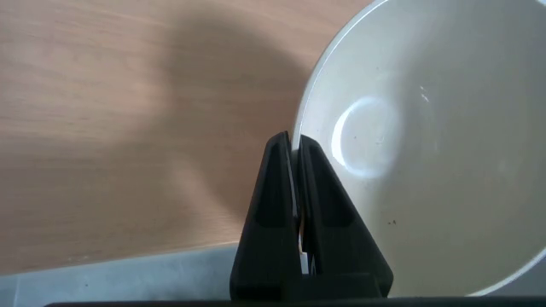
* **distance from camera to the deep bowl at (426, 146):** 170 mm.
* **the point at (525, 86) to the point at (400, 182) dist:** 80 mm.
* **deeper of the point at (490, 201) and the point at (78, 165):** The point at (490, 201).
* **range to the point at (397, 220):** 166 mm.
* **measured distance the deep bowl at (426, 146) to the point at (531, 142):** 50 mm.
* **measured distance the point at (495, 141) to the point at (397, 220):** 72 mm.
